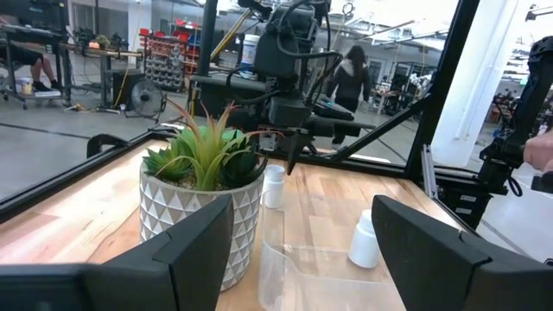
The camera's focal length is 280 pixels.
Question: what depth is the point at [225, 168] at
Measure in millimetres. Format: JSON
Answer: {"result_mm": 274}

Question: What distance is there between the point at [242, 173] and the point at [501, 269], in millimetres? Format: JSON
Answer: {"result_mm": 247}

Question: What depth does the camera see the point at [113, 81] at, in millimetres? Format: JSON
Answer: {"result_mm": 3650}

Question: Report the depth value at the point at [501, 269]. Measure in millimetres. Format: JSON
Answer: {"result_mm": 55}

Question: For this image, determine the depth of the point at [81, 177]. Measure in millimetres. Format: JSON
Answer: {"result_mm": 495}

